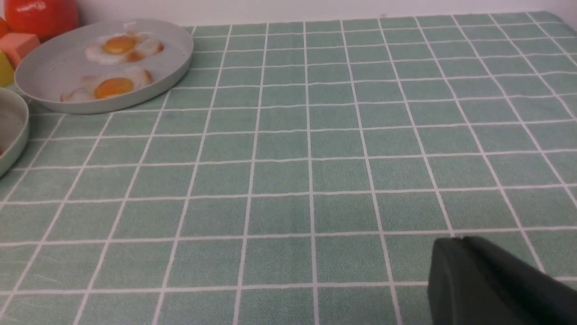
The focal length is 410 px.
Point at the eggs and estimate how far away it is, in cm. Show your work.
Position in the image: (110, 86)
Endpoints: (61, 94), (150, 75)
Size in the image = sqrt((150 - 61)**2 + (94 - 75)**2) = 91 px
True size ~ 8.9 cm
Depth = focal length * true size / size in the image = 410 * 8.9 / 91 = 40.1 cm
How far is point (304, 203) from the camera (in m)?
0.307
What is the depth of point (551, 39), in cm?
47.2
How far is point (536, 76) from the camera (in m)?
0.418
